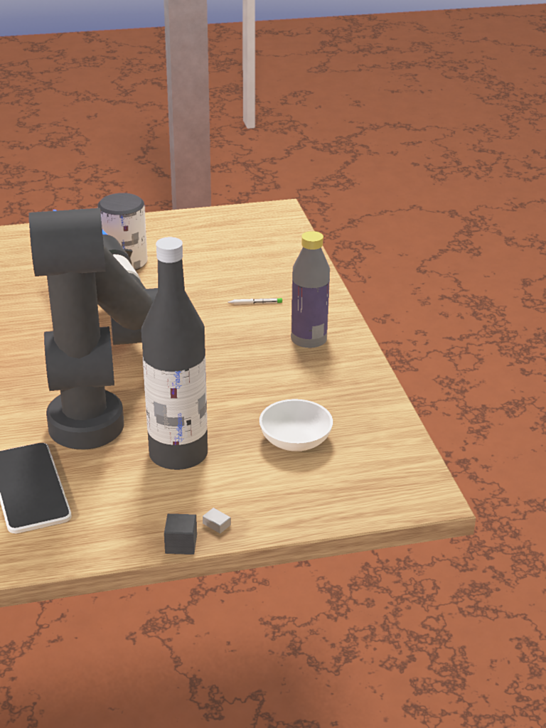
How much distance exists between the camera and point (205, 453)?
146.7 cm

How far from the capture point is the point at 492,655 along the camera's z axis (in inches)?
95.56

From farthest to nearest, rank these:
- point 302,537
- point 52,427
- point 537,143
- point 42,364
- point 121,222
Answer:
point 537,143, point 121,222, point 42,364, point 52,427, point 302,537

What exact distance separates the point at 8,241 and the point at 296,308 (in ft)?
1.892

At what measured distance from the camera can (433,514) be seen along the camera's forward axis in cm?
138.7

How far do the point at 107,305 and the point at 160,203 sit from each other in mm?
2767

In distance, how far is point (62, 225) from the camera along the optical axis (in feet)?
4.318

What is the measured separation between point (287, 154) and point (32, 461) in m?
3.286

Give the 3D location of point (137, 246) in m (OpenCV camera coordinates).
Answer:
(-0.217, -0.189, 1.850)

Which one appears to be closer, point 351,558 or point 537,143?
point 351,558

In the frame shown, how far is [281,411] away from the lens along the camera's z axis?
5.009 feet

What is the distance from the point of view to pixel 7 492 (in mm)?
1400

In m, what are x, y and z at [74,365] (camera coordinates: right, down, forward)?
(-0.245, 0.001, 1.423)

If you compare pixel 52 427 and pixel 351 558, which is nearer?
pixel 52 427

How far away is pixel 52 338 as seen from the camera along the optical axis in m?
1.430

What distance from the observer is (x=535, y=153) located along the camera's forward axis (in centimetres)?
461.1

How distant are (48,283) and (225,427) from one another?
0.314 meters
